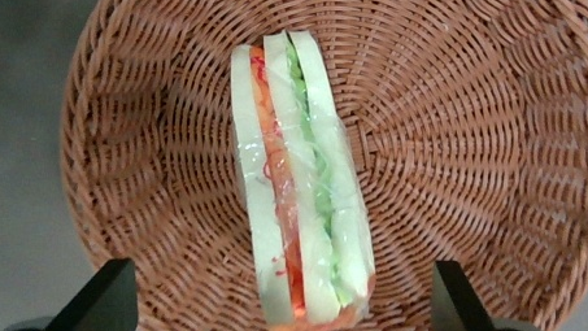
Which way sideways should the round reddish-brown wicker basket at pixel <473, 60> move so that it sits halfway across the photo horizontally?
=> left
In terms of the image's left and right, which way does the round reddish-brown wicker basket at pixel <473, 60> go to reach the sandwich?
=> left
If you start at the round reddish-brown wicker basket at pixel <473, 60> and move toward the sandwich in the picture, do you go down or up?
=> down
